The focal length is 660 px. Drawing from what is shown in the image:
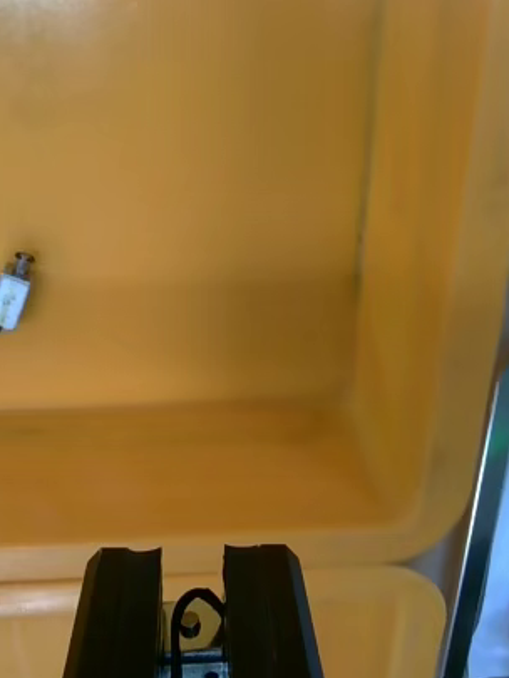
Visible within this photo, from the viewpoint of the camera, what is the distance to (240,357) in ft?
0.849

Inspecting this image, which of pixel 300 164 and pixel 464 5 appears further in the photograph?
pixel 300 164

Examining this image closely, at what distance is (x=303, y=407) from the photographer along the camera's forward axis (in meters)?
0.270

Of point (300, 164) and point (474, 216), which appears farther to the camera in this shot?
point (300, 164)

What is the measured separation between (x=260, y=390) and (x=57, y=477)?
84 millimetres

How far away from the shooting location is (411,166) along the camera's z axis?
0.642ft

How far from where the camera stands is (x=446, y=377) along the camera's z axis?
0.192 meters

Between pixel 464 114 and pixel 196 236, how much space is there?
103 mm

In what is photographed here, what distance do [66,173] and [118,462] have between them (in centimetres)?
10.4

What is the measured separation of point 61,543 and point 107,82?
146mm

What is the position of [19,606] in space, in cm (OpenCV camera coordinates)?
(-7.7, 8.7, 21.9)

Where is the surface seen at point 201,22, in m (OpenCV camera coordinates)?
(-0.016, -0.100, 0.197)

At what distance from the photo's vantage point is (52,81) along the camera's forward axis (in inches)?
7.83

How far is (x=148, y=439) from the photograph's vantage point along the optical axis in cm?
25.1

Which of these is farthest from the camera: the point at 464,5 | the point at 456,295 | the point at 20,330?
the point at 20,330

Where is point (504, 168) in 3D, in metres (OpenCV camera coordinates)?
(0.062, -0.042, 0.164)

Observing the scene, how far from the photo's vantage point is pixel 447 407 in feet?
0.649

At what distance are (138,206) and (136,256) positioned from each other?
0.019 metres

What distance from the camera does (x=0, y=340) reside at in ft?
0.795

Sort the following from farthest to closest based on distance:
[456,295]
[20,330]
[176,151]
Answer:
1. [20,330]
2. [176,151]
3. [456,295]

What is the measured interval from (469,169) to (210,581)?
0.149 meters

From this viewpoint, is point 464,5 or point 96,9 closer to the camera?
point 464,5

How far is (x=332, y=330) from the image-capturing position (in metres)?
0.258
